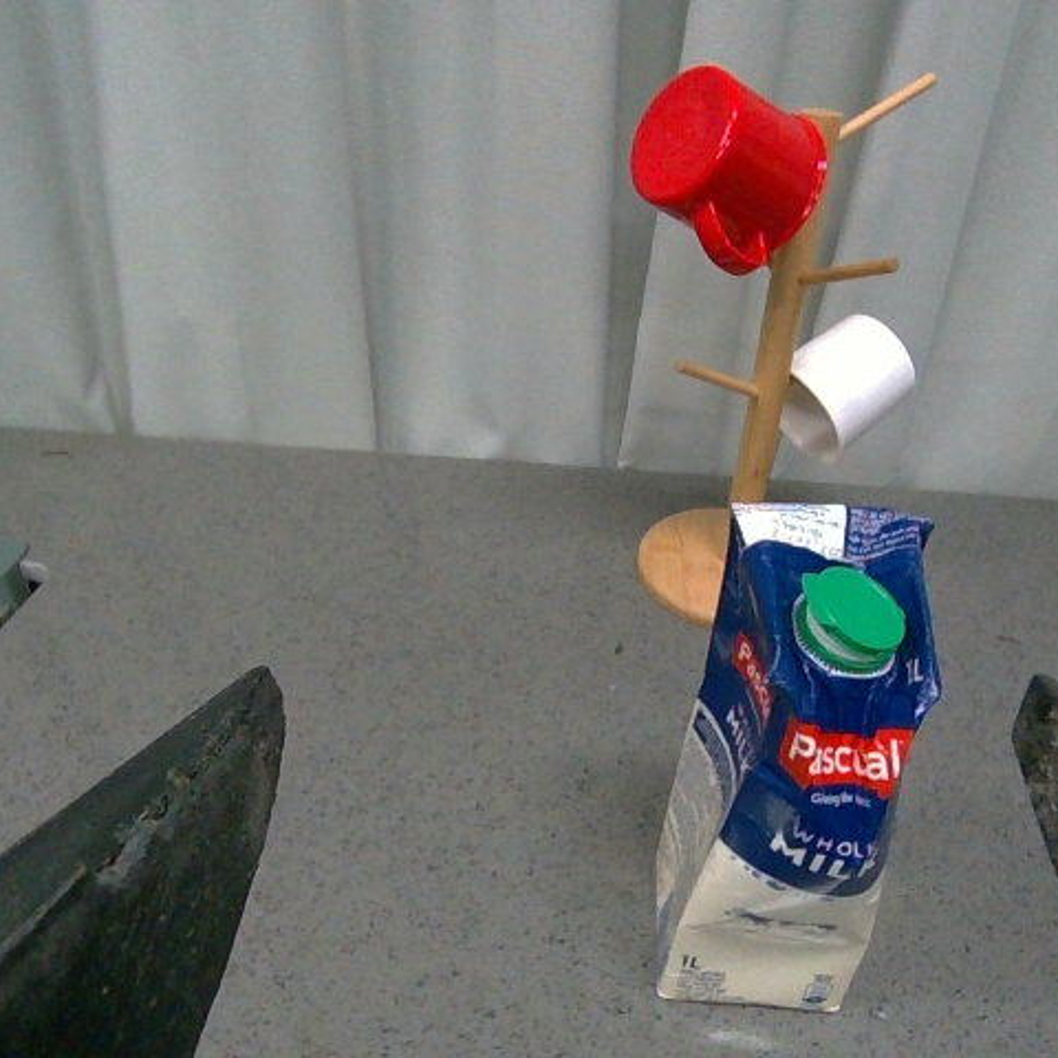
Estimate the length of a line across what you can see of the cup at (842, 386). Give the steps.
Actual size ≈ 6.2 cm
Opposite edges: (804, 346), (875, 422)
Apparent size = √((875 − 804)² + (422 − 346)²) = 104 px
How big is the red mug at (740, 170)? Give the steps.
Actual size ≈ 9.2 cm
Opposite edges: (657, 94), (800, 225)
Apparent size = √((800 − 657)² + (225 − 94)²) = 194 px
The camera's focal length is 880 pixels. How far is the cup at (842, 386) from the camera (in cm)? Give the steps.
Depth = focal length × actual size / apparent size = 880 × 6.2 / 104 = 52.5 cm
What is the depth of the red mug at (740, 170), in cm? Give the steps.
Depth = focal length × actual size / apparent size = 880 × 9.2 / 194 = 41.7 cm
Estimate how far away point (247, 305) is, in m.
0.652
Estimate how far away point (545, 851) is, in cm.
40.7
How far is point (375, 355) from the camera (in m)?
0.683
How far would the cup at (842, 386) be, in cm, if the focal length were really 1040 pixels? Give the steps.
Depth = focal length × actual size / apparent size = 1040 × 6.2 / 104 = 62.0 cm
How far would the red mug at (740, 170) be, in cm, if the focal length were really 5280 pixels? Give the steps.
Depth = focal length × actual size / apparent size = 5280 × 9.2 / 194 = 250.4 cm
